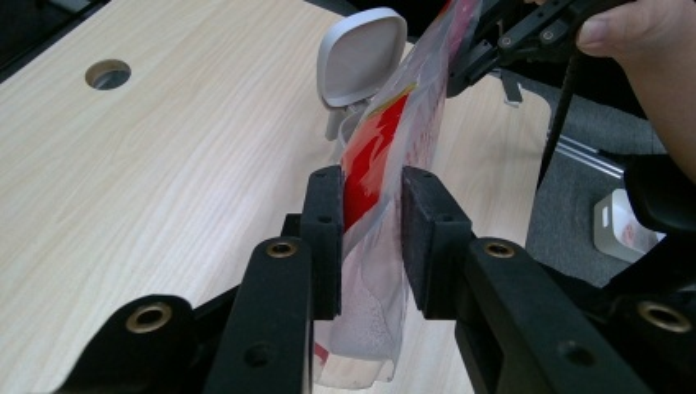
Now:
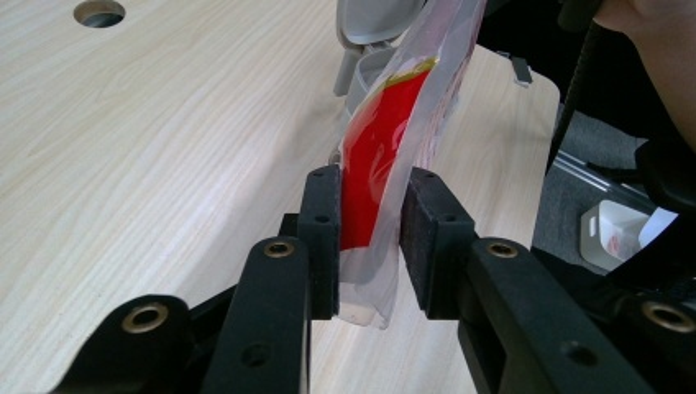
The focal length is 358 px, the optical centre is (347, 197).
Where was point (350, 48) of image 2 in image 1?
[333, 109]
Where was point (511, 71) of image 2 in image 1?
[501, 91]
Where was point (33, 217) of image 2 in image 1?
[66, 279]
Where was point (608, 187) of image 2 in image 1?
[622, 174]
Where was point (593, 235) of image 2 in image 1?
[606, 226]
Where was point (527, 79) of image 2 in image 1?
[517, 99]
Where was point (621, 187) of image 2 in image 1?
hidden
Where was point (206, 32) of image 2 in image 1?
[204, 82]
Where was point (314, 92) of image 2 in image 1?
[308, 134]
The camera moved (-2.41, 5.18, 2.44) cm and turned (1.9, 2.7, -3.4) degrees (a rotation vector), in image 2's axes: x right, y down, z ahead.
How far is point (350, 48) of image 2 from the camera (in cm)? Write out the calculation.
Same point in image 1: (333, 109)
Lens distortion: small
Corrected for the turn = (333, 109) rotated by (-1.9, -2.7, 3.4) degrees = (321, 120)
Disparity in y = 120 - 48 = 72 px
Pixels from centre = 120 - 197 = -77 px
Depth = (focal length * move down - pixels from centre * move ahead) / disparity = (358 * 5.18 - (-77) * 2.44) / 72 = (1854.44 - (-187.88)) / 72 = 2042.32 / 72 = 28.4 cm
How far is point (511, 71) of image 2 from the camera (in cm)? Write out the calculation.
Same point in image 1: (501, 91)
Lens distortion: small
Corrected for the turn = (501, 91) rotated by (-1.9, -2.7, 3.4) degrees = (486, 114)
Disparity in y = 114 - 71 = 43 px
Pixels from centre = 114 - 197 = -83 px
Depth = (focal length * move down - pixels from centre * move ahead) / disparity = (358 * 5.18 - (-83) * 2.44) / 43 = (1854.44 - (-202.52)) / 43 = 2056.96 / 43 = 47.8 cm
